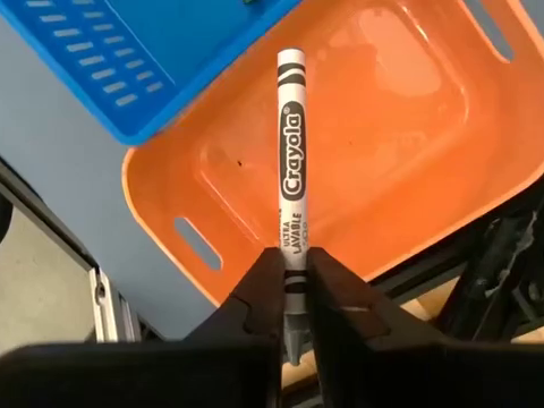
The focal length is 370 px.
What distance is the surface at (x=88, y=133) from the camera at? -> It's roughly 21.0 centimetres from the lens.
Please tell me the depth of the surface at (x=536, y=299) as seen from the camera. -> Depth: 15.9 centimetres.
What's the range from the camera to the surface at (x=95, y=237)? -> Looks like 23.9 centimetres.
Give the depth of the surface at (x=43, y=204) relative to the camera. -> Roughly 23.5 centimetres from the viewpoint.
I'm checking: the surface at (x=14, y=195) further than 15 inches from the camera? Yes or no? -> No.
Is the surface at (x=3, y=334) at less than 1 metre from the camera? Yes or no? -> No.
